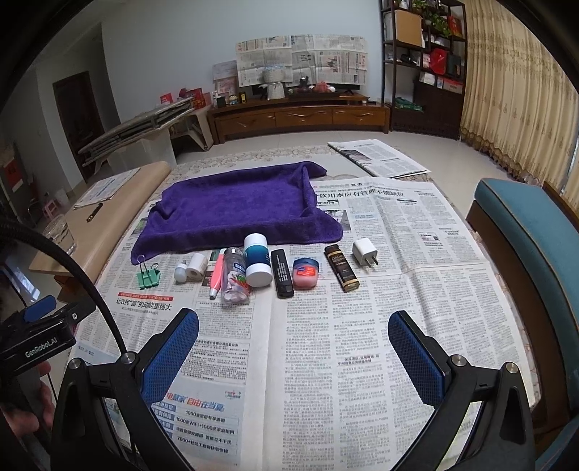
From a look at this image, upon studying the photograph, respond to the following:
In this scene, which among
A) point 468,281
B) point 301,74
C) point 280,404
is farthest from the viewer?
point 301,74

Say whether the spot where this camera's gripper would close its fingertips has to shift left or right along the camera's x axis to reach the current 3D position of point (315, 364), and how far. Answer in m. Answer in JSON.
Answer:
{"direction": "right", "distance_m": 0.023}

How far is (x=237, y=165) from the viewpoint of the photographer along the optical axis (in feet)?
1.990

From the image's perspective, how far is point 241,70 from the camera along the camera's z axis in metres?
1.635

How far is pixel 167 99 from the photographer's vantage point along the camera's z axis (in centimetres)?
183.4

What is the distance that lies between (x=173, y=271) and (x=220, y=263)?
0.094 m

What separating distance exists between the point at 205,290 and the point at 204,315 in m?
0.042

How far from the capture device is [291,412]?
18.7 cm

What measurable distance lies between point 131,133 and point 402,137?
7.894ft

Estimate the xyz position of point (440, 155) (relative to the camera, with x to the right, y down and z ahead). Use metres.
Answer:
(1.353, -0.849, 1.609)

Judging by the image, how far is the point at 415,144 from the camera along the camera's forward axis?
177.4cm

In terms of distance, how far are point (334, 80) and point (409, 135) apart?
0.985 metres

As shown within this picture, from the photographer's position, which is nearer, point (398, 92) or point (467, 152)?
point (467, 152)

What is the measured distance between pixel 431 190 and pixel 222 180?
50.1 cm

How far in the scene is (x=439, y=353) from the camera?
65 mm

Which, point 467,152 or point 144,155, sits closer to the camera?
point 144,155

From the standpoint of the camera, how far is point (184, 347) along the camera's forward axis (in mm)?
87

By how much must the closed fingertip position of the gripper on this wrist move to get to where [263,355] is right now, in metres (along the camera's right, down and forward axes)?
(-0.036, 0.088, 0.107)

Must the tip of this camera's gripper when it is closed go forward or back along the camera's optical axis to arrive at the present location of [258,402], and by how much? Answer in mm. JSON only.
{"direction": "forward", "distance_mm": 67}

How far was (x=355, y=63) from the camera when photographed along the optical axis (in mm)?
1579

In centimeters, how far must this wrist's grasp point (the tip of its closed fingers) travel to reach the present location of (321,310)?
15.3

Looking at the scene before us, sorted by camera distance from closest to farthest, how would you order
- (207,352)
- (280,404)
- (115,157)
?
(280,404) → (207,352) → (115,157)

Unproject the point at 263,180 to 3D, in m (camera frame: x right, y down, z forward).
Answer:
(-0.070, -0.154, 0.496)

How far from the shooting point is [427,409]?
0.536 ft

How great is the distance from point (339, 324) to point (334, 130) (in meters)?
2.200

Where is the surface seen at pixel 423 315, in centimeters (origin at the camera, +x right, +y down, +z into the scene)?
(16.8, 8.8, 24.6)

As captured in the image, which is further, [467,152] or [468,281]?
[467,152]
